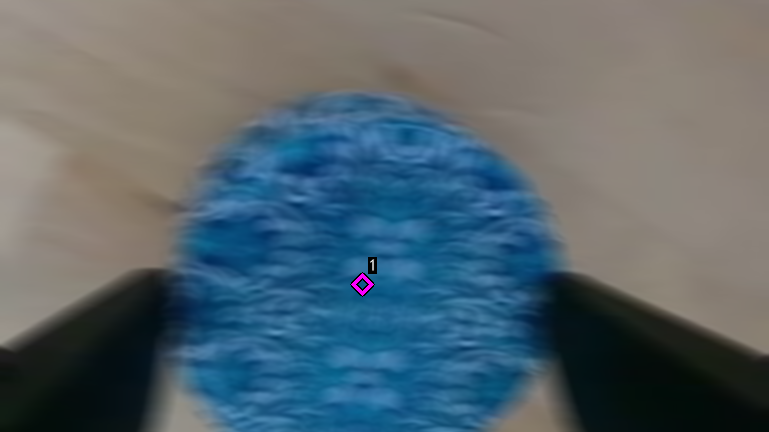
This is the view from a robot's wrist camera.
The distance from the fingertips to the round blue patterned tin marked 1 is 0.3 inches.
